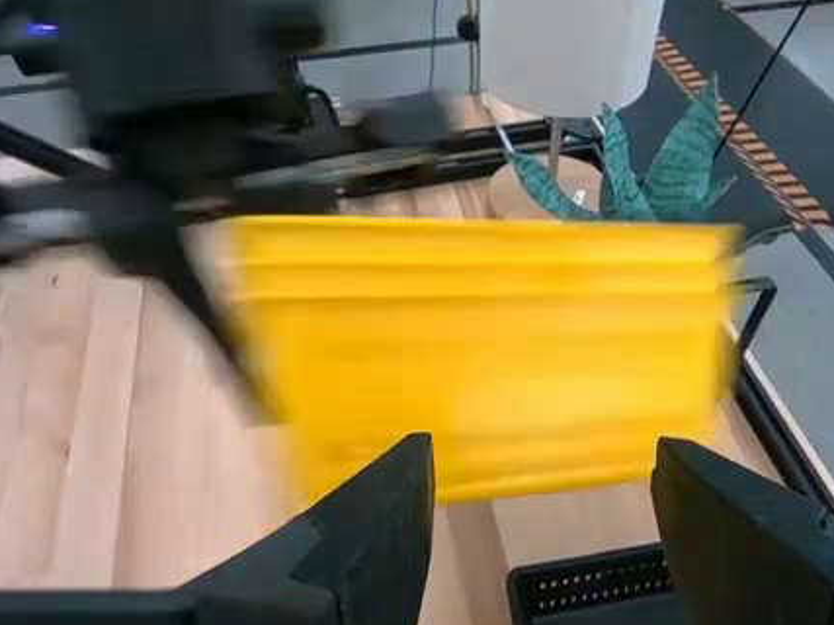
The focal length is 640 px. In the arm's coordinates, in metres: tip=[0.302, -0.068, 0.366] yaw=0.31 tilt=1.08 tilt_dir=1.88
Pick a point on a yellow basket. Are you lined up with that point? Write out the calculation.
Yellow basket: at (487, 354)
Going straight down, the gripper lands: below the picture
Error right in the picture ≈ -0.012 m
Error up in the picture ≈ 0.055 m
Picture right, in the arm's axes = (cos(yaw), sin(yaw)) = (cos(0.31), sin(0.31)) = (0.952, 0.305)
Picture up, in the arm's axes = (-sin(yaw), cos(yaw)) = (-0.305, 0.952)
Move = error right × picture right + error up × picture up = -0.012 × (0.952, 0.305) + 0.055 × (-0.305, 0.952) = (-0.028, 0.049) m
Goal = tip + move = (0.302, -0.068) + (-0.028, 0.049) = (0.274, -0.019) m
Distance to move = √((-0.028)² + 0.049²) = 0.056 m
Lined up (within 0.02 m)? 0.056 ≥ 0.02, so no
